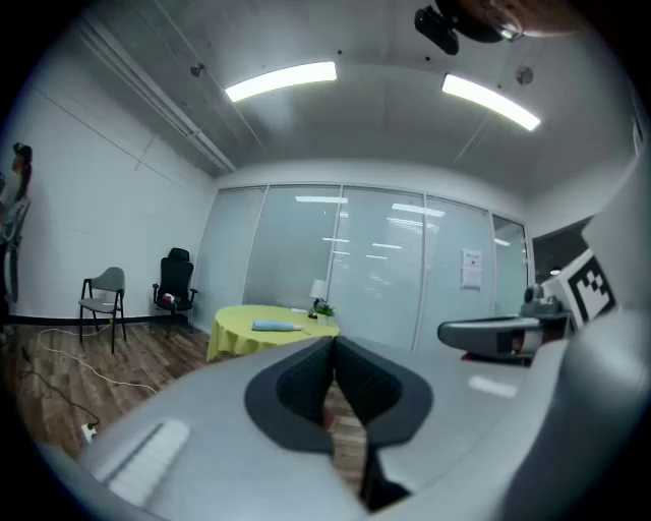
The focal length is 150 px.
farther of the surface at (x=213, y=297) and the umbrella at (x=276, y=325) - the surface at (x=213, y=297)
the surface at (x=251, y=153) z-depth - 2.30 meters
the surface at (x=389, y=244) or the surface at (x=309, y=134) in front - the surface at (x=389, y=244)
camera range to the surface at (x=363, y=118) - 1.94 meters
measured depth of the surface at (x=422, y=225) - 1.69 meters
